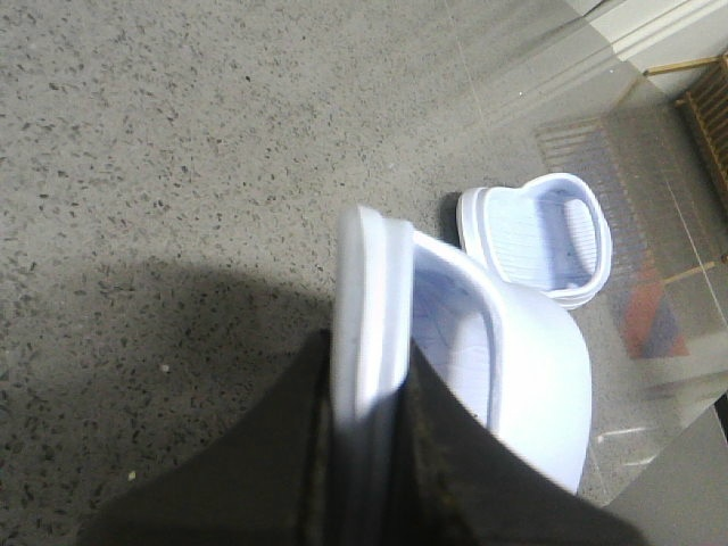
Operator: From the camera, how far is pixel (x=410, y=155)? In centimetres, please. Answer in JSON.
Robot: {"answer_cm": 37.0}
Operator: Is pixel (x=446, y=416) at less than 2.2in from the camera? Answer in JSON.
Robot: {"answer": false}
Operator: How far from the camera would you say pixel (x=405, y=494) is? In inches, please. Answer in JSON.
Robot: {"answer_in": 3.2}
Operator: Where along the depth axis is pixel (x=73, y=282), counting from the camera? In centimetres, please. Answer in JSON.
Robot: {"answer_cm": 18.2}
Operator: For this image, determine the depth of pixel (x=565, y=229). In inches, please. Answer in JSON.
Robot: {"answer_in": 18.7}
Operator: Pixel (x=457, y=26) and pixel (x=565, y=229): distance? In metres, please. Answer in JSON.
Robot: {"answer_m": 0.211}
